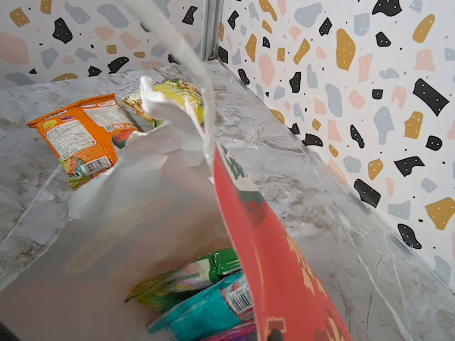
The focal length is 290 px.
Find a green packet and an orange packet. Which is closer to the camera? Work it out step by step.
Green packet: pixel (163, 293), depth ≈ 24.9 cm
Orange packet: pixel (89, 128), depth ≈ 43.7 cm
Depths: 24.9 < 43.7
Closer to the camera: green packet
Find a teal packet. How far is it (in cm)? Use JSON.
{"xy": [221, 307], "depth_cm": 21.5}
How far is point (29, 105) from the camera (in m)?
0.49
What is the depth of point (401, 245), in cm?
49.8
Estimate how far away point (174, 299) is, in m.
0.25
